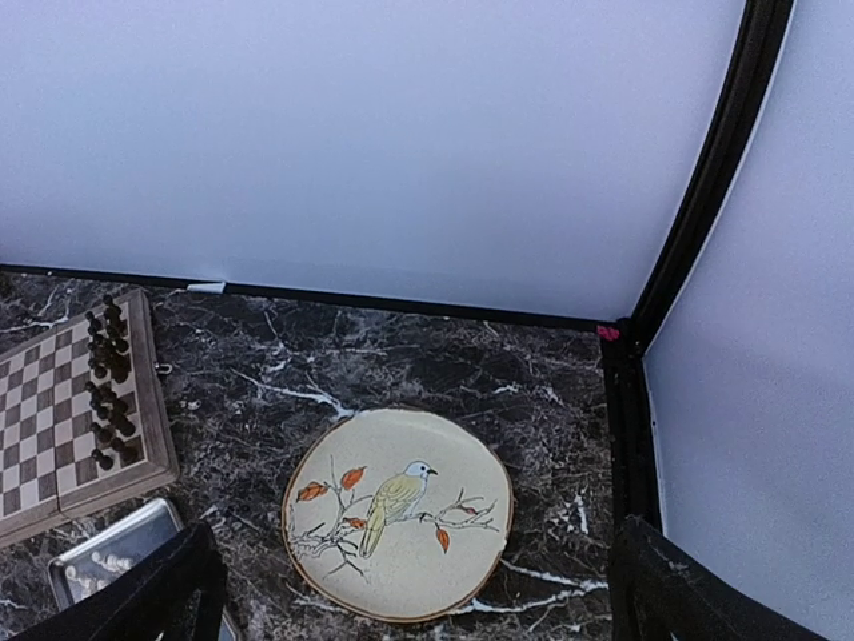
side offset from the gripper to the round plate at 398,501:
1.6 cm to the left.
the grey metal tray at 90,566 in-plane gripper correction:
32.6 cm to the left, 27.7 cm down.
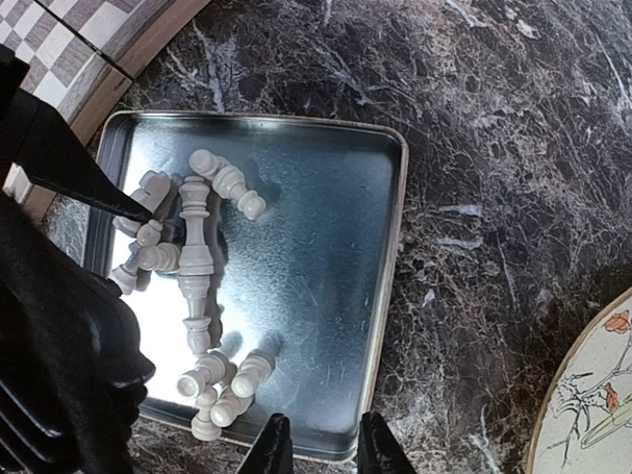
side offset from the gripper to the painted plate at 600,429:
16.5 cm to the right.
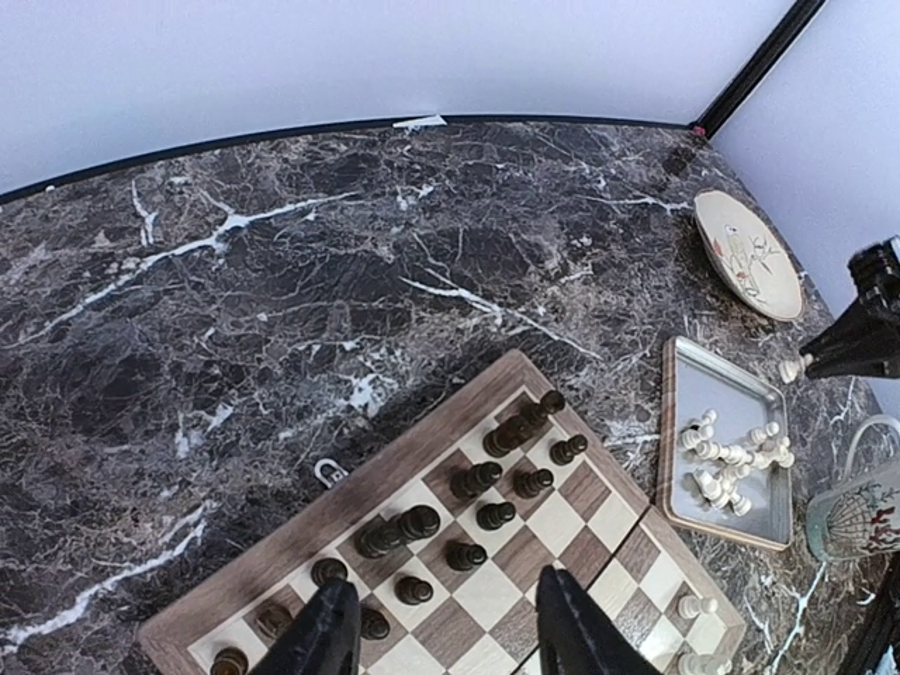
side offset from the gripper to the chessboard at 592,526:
9.3 cm to the right.
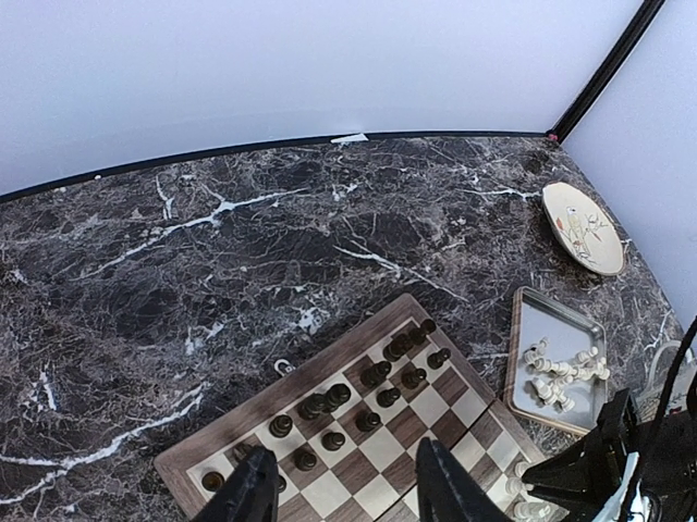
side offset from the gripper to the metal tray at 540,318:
26.1 cm to the right.
